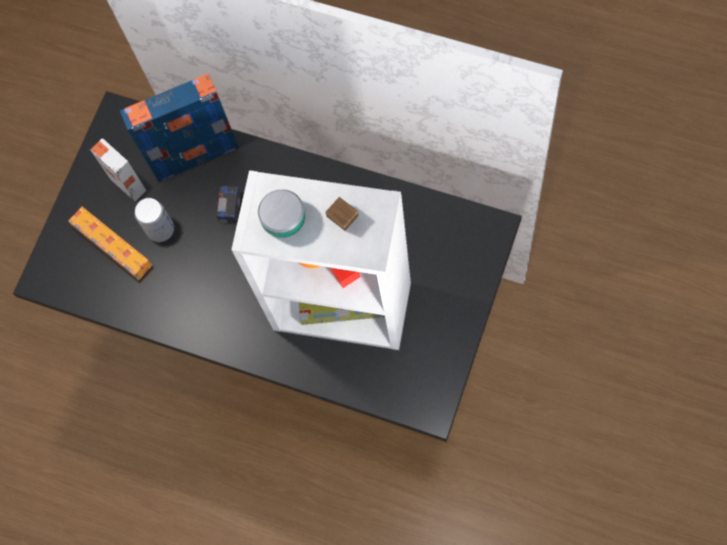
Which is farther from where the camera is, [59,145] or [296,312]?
[59,145]

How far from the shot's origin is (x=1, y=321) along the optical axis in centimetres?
377.8

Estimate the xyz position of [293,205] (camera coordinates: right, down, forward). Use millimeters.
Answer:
(-127, -122, 2188)

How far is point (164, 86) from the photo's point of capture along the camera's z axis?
10.510ft

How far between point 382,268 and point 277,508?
1.55 meters

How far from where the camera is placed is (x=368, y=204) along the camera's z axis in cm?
221.6

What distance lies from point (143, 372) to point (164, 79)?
98.6cm

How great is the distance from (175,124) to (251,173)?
0.47 meters

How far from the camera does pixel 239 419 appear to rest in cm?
362.2

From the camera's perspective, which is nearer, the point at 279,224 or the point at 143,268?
the point at 279,224

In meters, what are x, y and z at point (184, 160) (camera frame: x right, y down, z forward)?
(-0.417, -0.262, 2.811)

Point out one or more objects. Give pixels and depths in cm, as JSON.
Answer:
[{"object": "can", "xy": [154, 219], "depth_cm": 269.3}]

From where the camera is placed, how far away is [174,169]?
2831 mm

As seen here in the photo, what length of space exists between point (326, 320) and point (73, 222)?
25.33 inches

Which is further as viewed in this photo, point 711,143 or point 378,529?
point 711,143

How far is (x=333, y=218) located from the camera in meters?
2.19

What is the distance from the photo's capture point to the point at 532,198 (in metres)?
3.04

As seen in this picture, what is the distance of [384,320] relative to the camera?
8.823 ft
